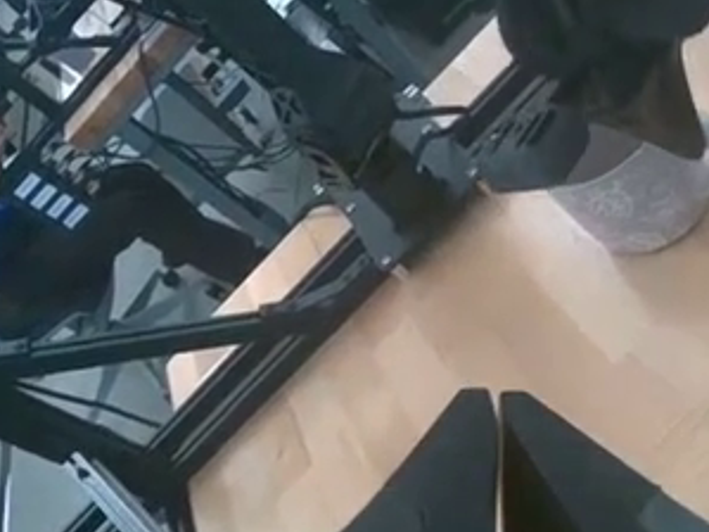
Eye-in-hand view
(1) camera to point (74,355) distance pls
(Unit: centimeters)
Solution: 67.0 centimeters.
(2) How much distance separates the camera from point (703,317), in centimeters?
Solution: 46.3 centimeters.
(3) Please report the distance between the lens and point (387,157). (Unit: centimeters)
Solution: 64.8 centimeters.
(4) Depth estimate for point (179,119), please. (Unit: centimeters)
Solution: 224.0 centimeters.
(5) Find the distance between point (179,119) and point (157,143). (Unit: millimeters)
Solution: 160 millimeters.
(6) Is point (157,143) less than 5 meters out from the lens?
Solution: Yes.
